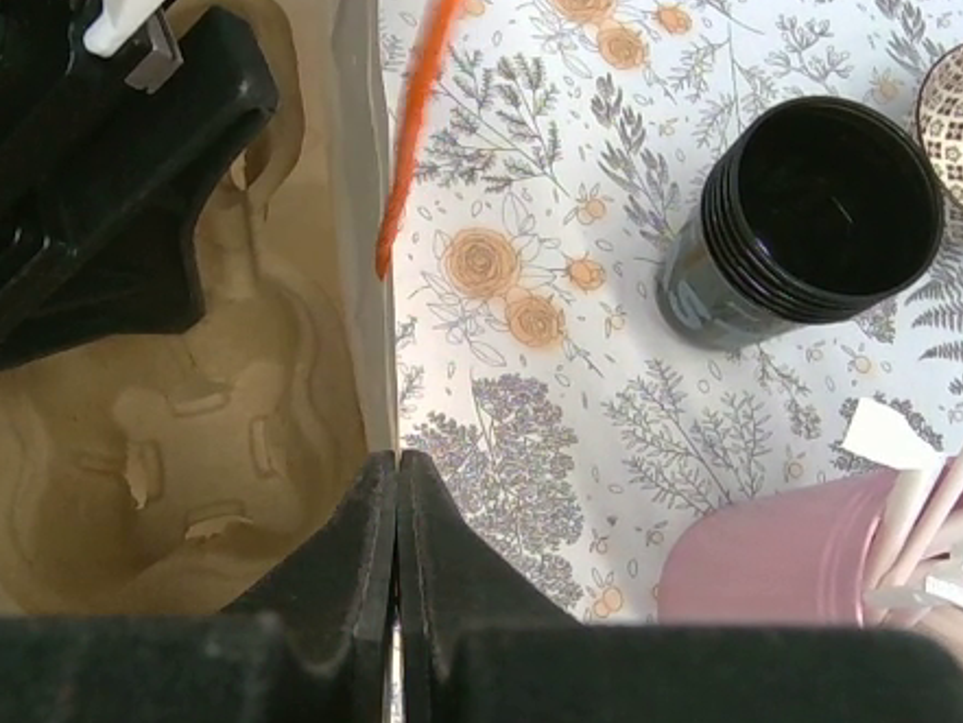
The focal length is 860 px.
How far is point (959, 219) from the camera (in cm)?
41.9
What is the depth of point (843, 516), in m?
0.287
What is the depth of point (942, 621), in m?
0.313
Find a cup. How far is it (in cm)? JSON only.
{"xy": [815, 221], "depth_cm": 39.9}
